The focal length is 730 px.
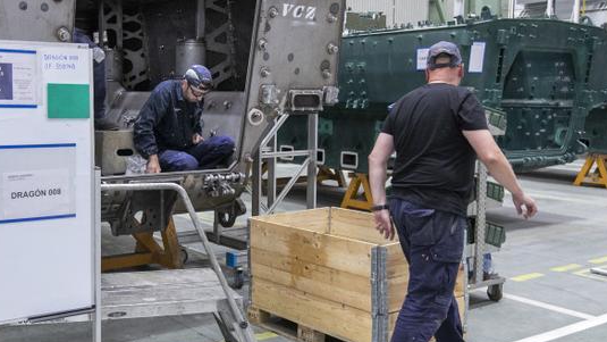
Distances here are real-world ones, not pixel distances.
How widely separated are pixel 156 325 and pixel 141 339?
0.30 metres

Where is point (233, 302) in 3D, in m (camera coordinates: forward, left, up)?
(4.20, 0.41, -0.76)

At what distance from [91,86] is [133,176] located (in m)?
1.83

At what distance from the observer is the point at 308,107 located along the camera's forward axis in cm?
613

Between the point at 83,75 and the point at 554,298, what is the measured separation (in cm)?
453

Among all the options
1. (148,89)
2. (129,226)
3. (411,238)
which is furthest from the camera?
(148,89)

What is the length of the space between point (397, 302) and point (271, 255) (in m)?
1.03

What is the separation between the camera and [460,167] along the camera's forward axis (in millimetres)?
3932

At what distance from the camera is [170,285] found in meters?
4.39

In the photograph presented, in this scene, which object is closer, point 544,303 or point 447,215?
point 447,215

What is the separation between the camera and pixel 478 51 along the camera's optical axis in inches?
337

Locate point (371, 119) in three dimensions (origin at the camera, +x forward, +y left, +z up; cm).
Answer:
(974, -90, 68)

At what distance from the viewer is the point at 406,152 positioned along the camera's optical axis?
4027 mm

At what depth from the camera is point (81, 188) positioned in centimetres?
352

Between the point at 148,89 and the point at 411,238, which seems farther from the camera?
the point at 148,89

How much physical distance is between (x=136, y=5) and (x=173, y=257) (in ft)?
10.8

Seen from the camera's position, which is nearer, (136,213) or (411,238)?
(411,238)

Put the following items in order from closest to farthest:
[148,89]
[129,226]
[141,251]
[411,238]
[411,238] < [129,226] < [141,251] < [148,89]

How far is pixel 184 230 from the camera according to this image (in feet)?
28.9

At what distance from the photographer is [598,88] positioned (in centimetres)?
1003

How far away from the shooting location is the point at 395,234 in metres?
4.43

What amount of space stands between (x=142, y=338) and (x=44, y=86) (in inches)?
92.5

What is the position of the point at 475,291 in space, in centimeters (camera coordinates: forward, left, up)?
(632, -146, -102)
